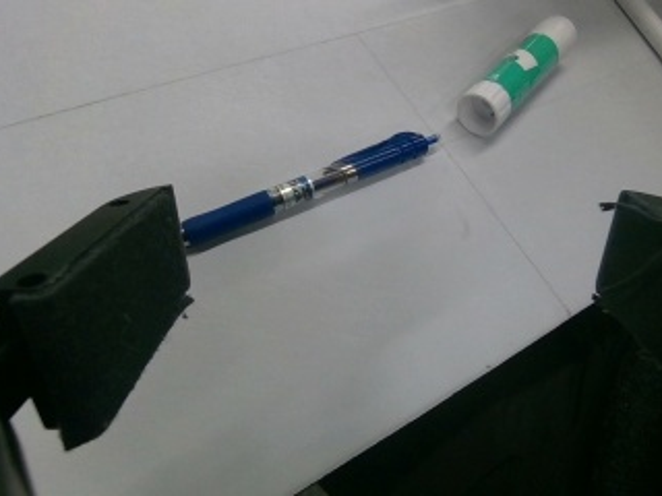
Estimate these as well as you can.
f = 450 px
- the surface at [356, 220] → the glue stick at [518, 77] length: 0.12 m
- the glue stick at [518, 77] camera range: 0.23 m
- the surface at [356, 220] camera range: 0.21 m
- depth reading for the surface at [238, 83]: 0.24 m
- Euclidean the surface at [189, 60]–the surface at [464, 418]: 0.23 m
